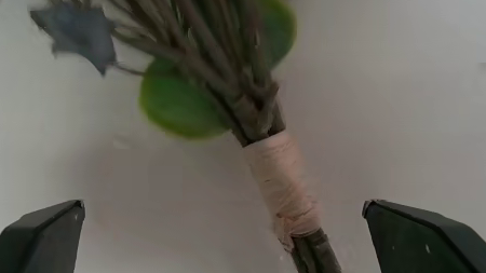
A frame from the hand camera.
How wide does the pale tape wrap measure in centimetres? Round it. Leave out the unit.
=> 1
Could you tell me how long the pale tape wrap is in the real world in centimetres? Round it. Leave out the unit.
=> 3
